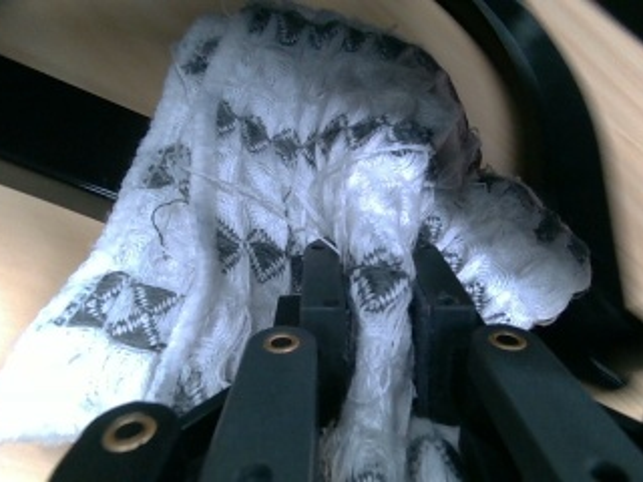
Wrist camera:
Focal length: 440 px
[request] quick q: the white cloth near column 308, row 151 under 20cm from the cam? Return a boolean.
[reply] true
[request] Pick the farther one: point column 625, row 256 or point column 394, row 99. Tell me briefly.
[reply] It's point column 625, row 256.
[request] I need to know which is nearer the camera, point column 73, row 288 or point column 310, row 107. Tell me briefly.
[reply] Going with point column 73, row 288.
